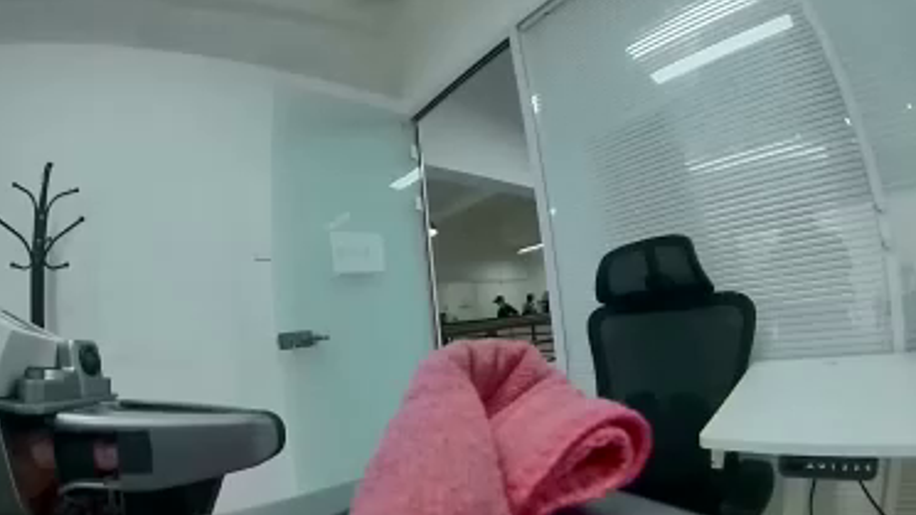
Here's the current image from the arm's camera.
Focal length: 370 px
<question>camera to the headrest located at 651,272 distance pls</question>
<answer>About 103.1 centimeters</answer>
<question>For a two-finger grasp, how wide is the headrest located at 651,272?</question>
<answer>About 18.2 centimeters</answer>
